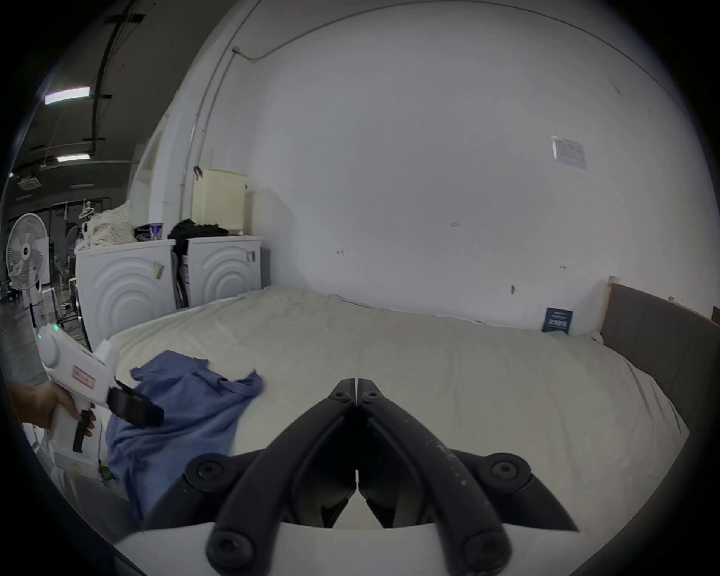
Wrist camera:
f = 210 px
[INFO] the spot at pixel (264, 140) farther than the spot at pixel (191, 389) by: 1099mm.
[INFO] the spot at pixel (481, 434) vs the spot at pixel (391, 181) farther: The spot at pixel (391, 181).
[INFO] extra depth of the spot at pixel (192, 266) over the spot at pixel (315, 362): 398mm.
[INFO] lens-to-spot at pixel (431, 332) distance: 799mm.
